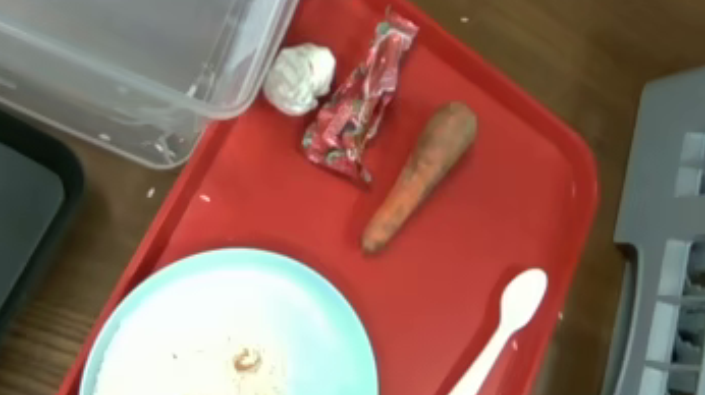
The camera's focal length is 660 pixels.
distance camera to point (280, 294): 424 mm
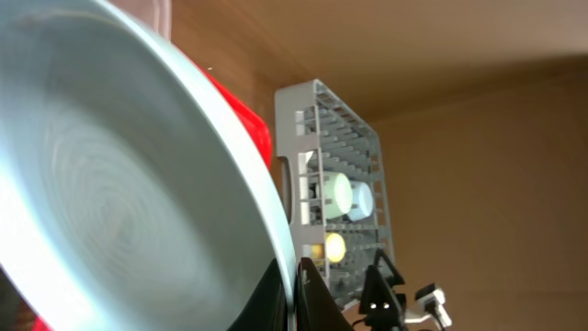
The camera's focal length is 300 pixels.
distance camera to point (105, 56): 106 mm
